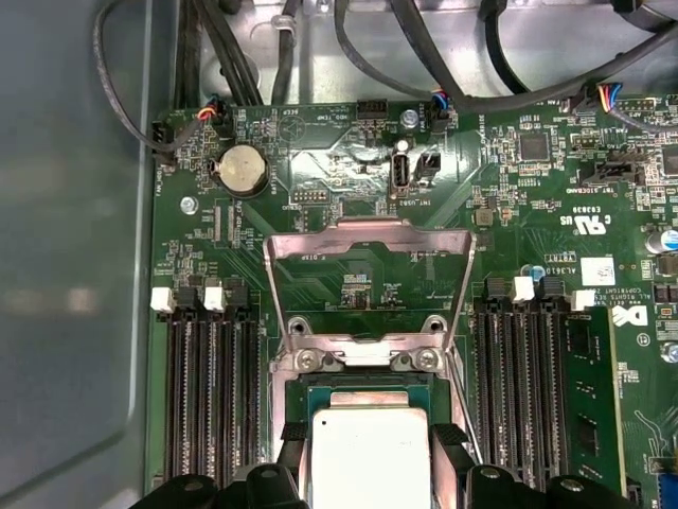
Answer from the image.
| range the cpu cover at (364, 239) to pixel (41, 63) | 4.2 in |
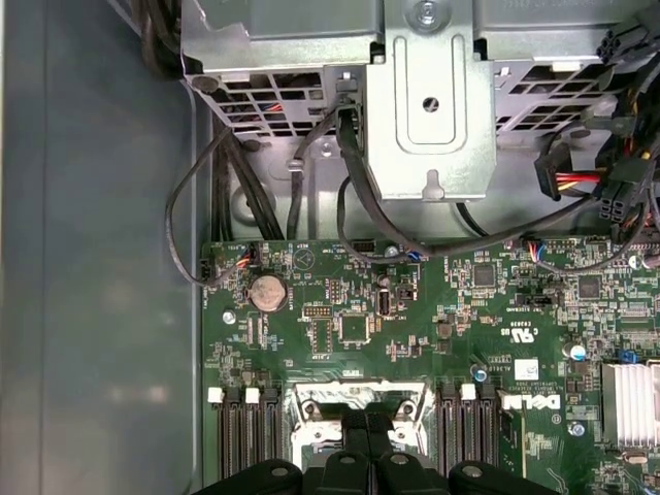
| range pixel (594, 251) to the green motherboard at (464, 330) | 3.4 in |
